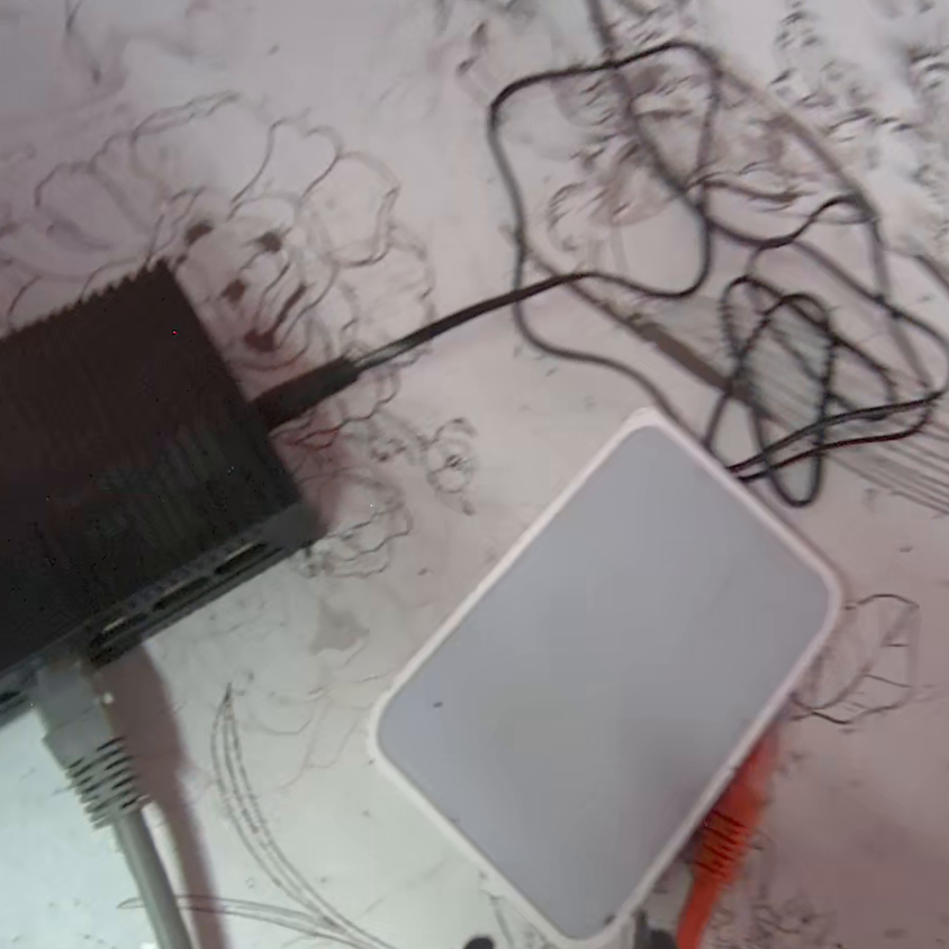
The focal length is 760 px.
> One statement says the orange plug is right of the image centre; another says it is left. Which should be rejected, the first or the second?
the second
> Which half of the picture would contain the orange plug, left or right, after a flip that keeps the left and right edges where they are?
right
